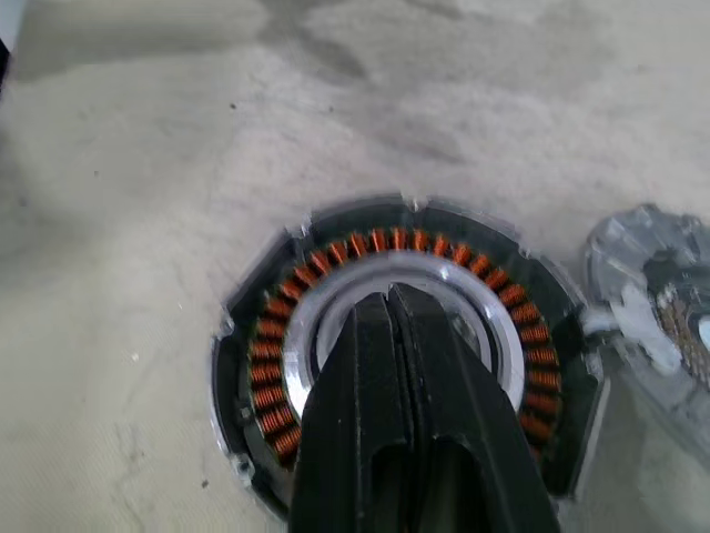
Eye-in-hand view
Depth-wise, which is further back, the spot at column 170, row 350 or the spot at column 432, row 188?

The spot at column 432, row 188.

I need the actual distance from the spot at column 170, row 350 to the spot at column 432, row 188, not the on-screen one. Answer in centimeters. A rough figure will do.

10 cm.

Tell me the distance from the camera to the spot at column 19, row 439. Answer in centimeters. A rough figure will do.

11 cm.

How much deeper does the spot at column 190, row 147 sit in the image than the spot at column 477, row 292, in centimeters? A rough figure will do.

5 cm.

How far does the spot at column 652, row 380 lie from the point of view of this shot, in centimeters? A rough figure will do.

11 cm.

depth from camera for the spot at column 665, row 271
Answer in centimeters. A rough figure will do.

12 cm.

